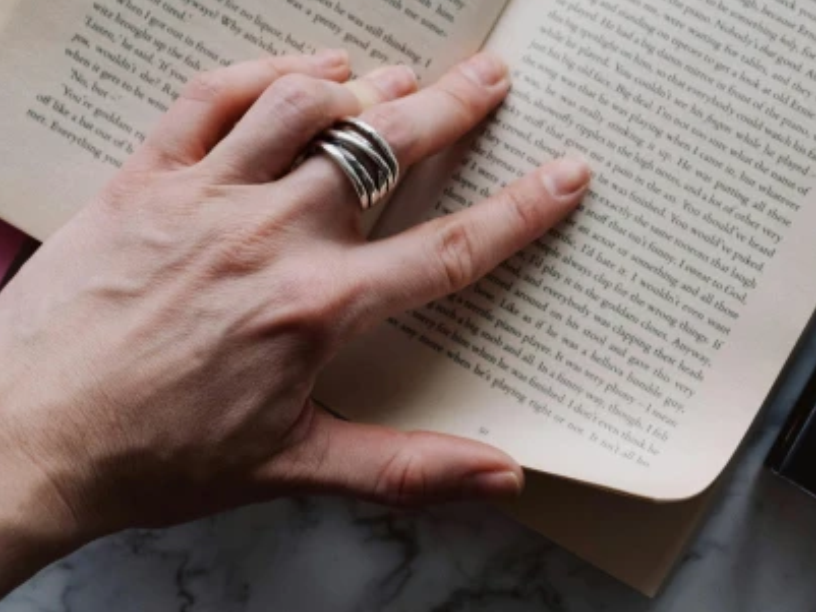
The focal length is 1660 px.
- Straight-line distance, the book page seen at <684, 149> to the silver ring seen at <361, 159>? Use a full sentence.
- From the book page seen at <684, 149> to the silver ring seen at <361, 159> it is 9.0 cm.
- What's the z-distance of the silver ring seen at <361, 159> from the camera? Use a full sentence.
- From the lens, the silver ring seen at <361, 159> is about 42.8 cm away.
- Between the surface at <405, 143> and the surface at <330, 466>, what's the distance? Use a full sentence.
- As the crow flies, the surface at <405, 143> to the surface at <330, 466> is 8.7 cm.
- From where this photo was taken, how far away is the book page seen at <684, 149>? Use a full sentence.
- Measured from the camera, the book page seen at <684, 149> is 45.3 cm away.
